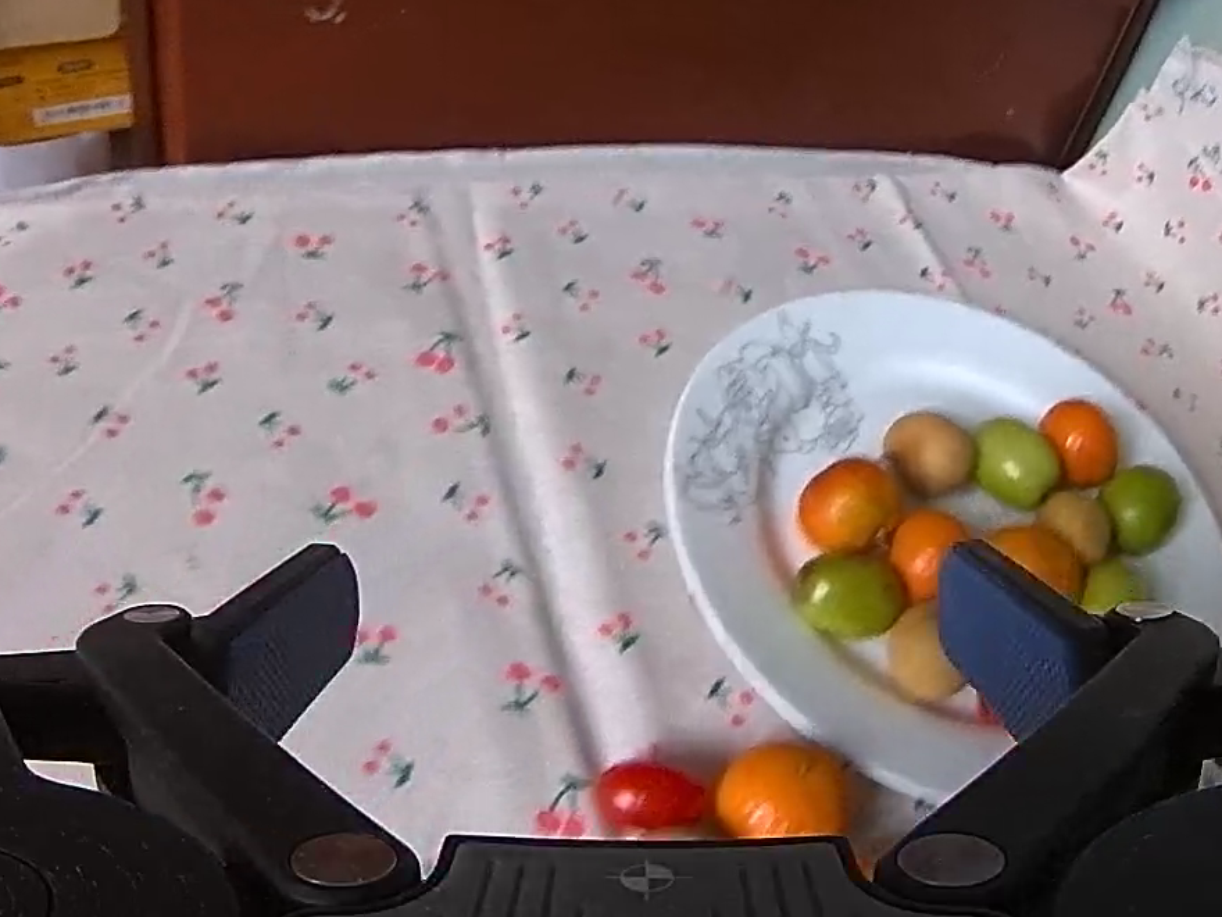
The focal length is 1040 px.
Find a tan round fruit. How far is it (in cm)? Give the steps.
Pixel: (929, 448)
Opposite edges: (905, 415), (958, 486)
Span in pixels = sqrt((958 - 905)^2 + (486 - 415)^2) = 89 px
Physical span ≈ 2.9 cm
Distance from the camera = focal length * physical span / span in pixels = 1040 * 2.9 / 89 = 33.9 cm
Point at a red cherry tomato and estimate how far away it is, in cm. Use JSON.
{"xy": [636, 792], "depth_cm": 23.3}
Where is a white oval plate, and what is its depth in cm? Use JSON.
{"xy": [806, 385], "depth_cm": 35.5}
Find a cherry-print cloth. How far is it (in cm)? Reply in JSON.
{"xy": [20, 416], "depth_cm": 28.0}
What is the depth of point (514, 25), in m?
0.377
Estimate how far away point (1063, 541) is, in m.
0.298
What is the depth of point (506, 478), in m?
0.311
